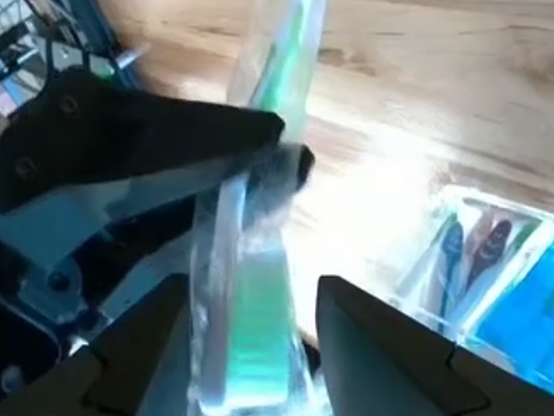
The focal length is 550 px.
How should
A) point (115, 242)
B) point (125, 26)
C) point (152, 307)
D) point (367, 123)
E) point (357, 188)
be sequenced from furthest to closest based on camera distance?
point (125, 26) > point (357, 188) > point (367, 123) > point (115, 242) > point (152, 307)

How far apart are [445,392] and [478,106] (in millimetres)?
223

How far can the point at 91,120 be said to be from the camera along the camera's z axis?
0.511ft

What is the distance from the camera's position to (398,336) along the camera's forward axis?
0.08 m

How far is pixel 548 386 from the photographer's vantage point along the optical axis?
226 mm

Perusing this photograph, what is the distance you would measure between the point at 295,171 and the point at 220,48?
0.938 ft

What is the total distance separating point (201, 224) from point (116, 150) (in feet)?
0.11

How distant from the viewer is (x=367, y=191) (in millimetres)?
386

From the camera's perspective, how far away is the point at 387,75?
0.963ft

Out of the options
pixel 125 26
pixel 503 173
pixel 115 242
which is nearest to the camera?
pixel 115 242

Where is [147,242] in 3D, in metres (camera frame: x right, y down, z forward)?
(-0.039, 0.011, 0.163)

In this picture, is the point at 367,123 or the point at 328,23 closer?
the point at 328,23

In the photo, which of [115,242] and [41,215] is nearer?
[41,215]

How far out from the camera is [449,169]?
311 mm

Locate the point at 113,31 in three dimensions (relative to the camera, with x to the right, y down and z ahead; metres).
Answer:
(-0.154, -0.166, 0.504)

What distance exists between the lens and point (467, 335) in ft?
0.81

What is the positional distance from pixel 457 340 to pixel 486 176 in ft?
0.30

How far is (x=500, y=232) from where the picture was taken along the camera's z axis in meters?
0.28

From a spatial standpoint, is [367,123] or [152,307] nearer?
[152,307]

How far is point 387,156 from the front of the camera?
34.1cm

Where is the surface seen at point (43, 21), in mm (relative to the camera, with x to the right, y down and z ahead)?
(-233, -187, 527)

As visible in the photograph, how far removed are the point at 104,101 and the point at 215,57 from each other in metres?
0.26

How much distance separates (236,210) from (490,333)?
16.1cm
